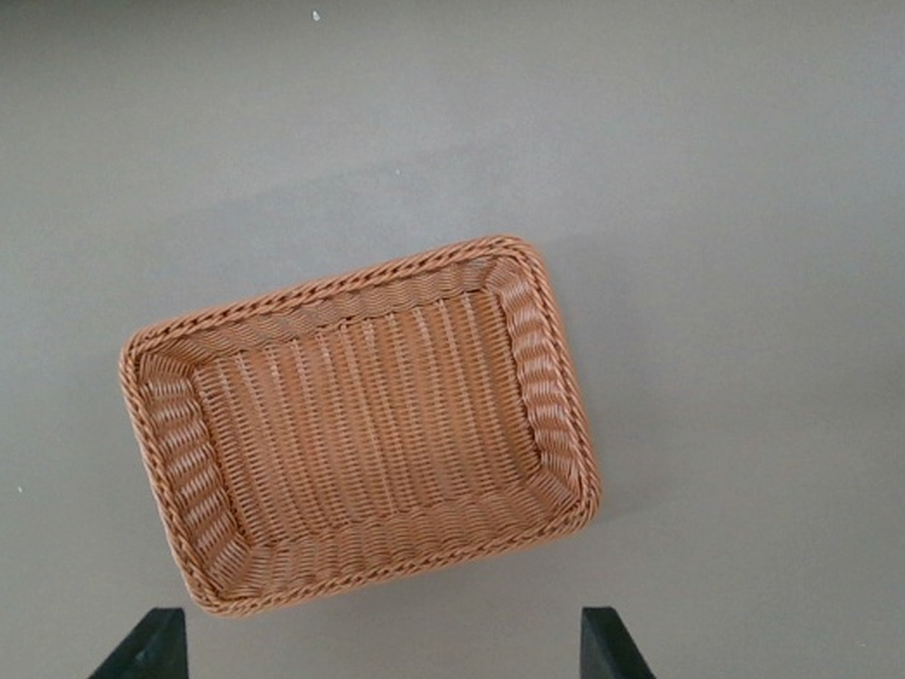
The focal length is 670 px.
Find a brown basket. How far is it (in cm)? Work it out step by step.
Pixel: (378, 423)
Endpoints: (153, 483), (571, 374)
Size in the image = sqrt((571 - 153)^2 + (483 - 374)^2) = 432 px
True size ≈ 33.9 cm
Depth = focal length * true size / size in the image = 670 * 33.9 / 432 = 52.6 cm
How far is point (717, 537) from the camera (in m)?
0.594
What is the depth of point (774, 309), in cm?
57.4
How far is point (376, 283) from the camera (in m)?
0.513
